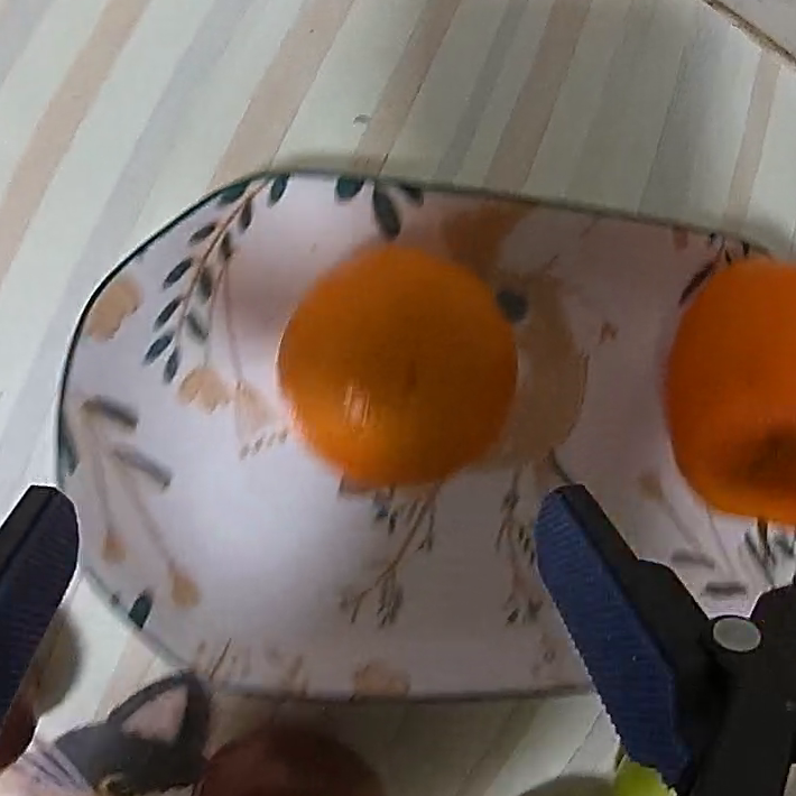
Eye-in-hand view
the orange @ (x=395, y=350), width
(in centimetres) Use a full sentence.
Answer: In reality, the orange @ (x=395, y=350) is 6.0 centimetres wide.
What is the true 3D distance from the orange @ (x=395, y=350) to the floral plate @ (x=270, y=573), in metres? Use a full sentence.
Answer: A string stretched from the orange @ (x=395, y=350) to the floral plate @ (x=270, y=573) would measure 0.093 metres.
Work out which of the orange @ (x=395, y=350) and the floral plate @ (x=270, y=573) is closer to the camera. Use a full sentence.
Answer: Between the orange @ (x=395, y=350) and the floral plate @ (x=270, y=573), the one more in the foreground is the orange.
